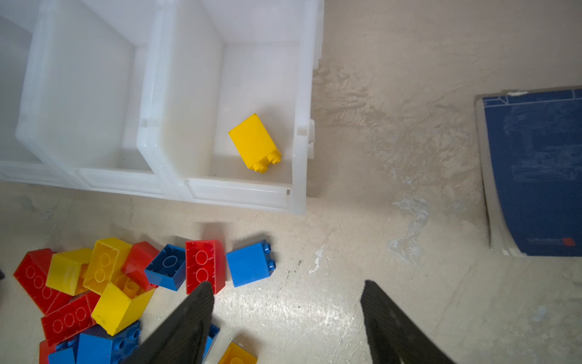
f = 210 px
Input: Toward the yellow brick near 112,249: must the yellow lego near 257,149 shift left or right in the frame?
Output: left
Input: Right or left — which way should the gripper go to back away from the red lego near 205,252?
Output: right
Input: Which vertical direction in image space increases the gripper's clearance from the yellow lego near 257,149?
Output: down
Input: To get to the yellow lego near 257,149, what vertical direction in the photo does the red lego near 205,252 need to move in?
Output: up
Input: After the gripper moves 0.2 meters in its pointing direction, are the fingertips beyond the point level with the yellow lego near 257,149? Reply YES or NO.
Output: YES
